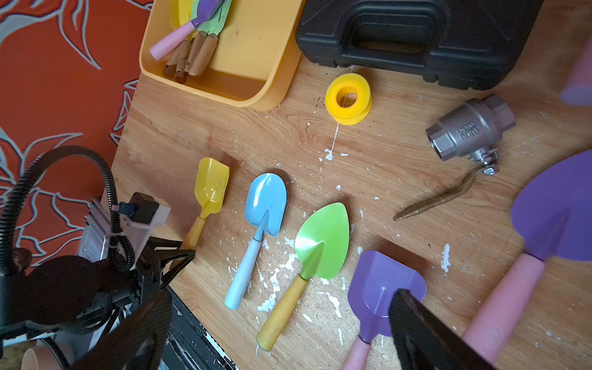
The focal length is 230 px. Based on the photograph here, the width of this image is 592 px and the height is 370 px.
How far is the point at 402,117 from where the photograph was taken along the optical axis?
29.7cm

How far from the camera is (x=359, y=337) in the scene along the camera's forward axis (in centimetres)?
29.3

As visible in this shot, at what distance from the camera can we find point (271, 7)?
39.1cm

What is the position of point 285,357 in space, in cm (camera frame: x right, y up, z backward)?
(-1.7, -23.2, -34.7)

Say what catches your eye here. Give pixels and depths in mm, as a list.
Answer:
- green shovel [322, 242]: 327 mm
- metal valve [467, 131]: 232 mm
- purple scoop [371, 281]: 291 mm

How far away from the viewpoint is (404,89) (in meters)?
0.30

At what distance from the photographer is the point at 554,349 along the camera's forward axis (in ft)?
0.77

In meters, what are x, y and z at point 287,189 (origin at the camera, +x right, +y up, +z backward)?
(-0.015, -0.006, -0.360)

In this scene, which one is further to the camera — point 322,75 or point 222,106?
point 222,106

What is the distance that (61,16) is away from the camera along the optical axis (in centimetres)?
44.3

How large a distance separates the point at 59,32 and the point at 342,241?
0.70 metres

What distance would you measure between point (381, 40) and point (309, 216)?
242 millimetres

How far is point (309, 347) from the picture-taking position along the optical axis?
1.088ft

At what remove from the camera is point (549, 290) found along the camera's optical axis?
0.24 metres

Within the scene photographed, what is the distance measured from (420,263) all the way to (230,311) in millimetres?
300

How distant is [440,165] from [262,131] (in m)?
0.26

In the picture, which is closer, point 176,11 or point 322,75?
point 322,75

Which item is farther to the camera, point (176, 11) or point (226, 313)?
point (176, 11)
